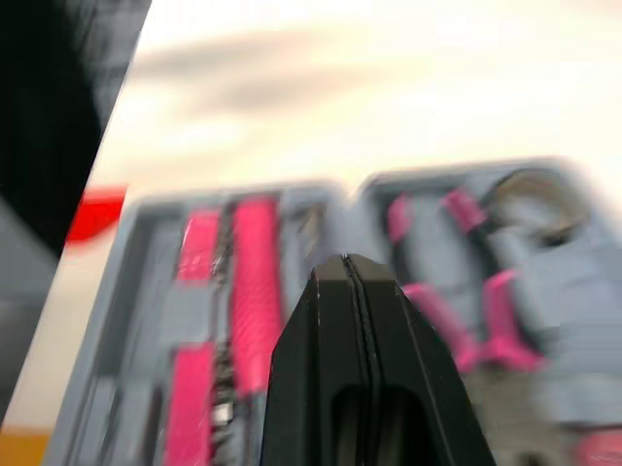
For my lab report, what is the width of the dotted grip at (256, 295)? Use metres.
Maybe 0.022 m.
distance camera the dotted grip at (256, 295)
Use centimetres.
I'd estimate 17.1 cm.
